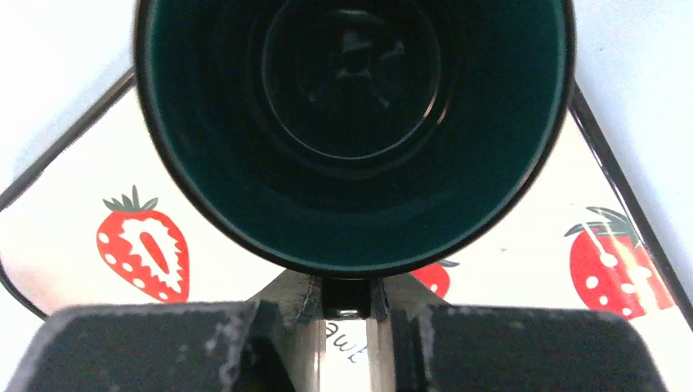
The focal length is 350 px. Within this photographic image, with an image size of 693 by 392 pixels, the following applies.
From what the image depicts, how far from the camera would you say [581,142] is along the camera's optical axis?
0.161 m

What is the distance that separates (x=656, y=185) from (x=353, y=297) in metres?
0.169

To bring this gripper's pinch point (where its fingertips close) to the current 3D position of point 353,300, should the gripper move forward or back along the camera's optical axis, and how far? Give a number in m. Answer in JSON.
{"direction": "back", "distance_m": 0.044}

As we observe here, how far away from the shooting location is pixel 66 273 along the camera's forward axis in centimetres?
18.4

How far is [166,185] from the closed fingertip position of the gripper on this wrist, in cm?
9.2

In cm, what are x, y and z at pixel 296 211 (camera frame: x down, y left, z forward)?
(0.4, 1.7, 11.3)

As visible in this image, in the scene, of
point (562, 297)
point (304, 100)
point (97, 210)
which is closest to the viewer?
point (304, 100)

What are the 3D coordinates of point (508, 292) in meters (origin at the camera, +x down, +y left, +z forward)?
(0.052, -0.088, 0.192)

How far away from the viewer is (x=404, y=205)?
4.57 inches

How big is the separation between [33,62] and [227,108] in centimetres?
10.6

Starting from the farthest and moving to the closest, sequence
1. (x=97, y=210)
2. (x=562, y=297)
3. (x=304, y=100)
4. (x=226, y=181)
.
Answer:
(x=562, y=297) > (x=97, y=210) > (x=304, y=100) > (x=226, y=181)

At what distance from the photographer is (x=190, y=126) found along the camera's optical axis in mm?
95

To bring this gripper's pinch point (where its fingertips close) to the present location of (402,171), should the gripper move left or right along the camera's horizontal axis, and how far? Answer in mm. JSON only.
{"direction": "right", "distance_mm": 21}

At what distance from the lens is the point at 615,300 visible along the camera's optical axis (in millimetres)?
193

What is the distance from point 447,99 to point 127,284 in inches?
7.27

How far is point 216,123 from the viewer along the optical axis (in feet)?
0.357

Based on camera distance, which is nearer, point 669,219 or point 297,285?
point 297,285

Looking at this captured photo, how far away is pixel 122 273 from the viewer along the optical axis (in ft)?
0.602

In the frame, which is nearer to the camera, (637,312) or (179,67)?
(179,67)

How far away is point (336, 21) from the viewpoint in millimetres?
139

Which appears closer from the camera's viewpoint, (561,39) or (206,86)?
(561,39)

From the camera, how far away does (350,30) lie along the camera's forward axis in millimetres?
140

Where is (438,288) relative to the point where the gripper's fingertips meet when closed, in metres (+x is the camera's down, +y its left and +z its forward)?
(0.032, -0.049, 0.040)

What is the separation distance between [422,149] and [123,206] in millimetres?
144

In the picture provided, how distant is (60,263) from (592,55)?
27.5 cm

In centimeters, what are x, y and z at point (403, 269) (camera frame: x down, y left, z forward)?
(1.9, -1.4, 9.1)

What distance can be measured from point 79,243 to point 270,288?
14.8cm
